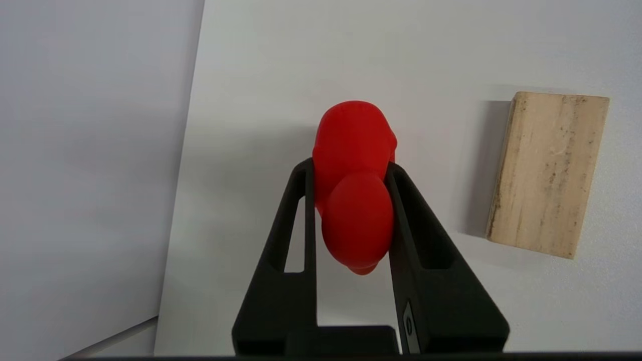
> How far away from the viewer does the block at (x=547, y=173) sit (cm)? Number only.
12.4
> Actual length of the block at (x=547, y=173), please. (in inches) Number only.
2.4
